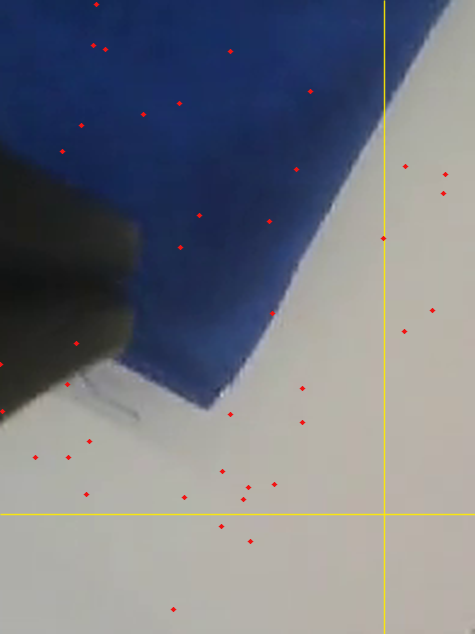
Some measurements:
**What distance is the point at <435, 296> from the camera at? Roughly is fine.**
Its depth is about 28 cm.

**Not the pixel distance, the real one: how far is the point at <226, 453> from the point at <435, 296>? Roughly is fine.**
Estimated: 6 cm.

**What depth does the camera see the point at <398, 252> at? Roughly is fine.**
Maybe 28 cm.

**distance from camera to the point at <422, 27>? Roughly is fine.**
24 cm from the camera.

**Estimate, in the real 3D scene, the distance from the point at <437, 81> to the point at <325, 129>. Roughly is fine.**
Straight line: 4 cm.

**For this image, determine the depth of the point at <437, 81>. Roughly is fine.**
27 cm from the camera.

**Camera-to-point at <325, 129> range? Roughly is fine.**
Roughly 24 cm.

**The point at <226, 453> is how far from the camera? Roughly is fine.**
28 cm from the camera.

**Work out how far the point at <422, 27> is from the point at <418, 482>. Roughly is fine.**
Roughly 12 cm in a straight line.

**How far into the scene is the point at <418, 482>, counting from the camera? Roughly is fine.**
The point at <418, 482> sits about 30 cm away.

